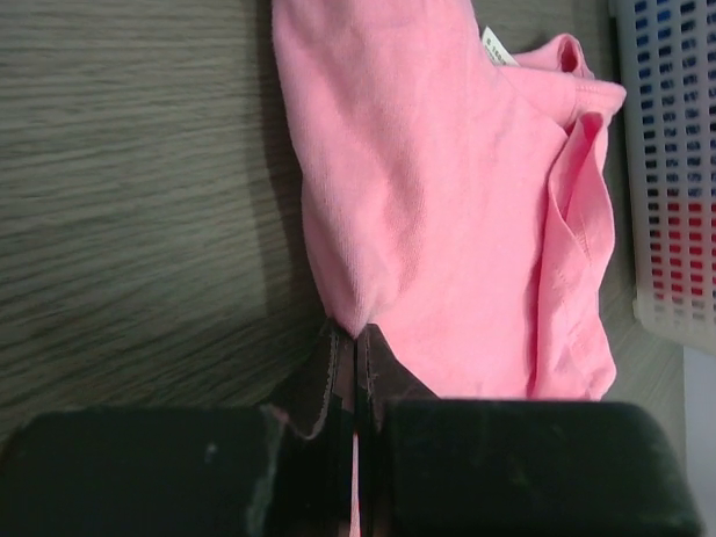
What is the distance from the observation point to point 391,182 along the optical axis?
0.146 metres

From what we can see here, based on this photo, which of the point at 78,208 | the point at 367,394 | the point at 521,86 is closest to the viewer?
the point at 367,394

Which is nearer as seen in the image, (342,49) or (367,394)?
(367,394)

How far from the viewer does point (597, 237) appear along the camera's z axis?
0.781ft

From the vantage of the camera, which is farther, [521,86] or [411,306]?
[521,86]

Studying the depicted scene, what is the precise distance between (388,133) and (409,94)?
15 mm

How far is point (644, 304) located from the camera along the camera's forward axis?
14.30 inches

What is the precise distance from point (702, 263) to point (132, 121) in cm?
35.9

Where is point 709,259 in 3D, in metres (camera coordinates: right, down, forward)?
(0.241, -0.006, 0.307)

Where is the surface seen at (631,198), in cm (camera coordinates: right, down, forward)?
(21.0, -5.3, 34.4)

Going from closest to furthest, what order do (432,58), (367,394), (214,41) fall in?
1. (367,394)
2. (214,41)
3. (432,58)

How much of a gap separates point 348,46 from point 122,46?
61 millimetres

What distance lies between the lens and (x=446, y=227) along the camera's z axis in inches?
6.42

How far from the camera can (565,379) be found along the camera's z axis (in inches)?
9.09

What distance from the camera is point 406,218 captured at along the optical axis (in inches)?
5.84

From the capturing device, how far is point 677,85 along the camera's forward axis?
0.290m

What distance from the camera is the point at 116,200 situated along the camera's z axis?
0.109 meters

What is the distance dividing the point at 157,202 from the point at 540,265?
18.3 cm

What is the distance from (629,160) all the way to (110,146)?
1.146 feet

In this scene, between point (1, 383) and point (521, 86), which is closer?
point (1, 383)

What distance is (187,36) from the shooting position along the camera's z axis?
120mm

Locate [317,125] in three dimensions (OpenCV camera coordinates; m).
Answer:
(-0.012, -0.042, 0.133)

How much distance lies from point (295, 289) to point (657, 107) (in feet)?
0.978
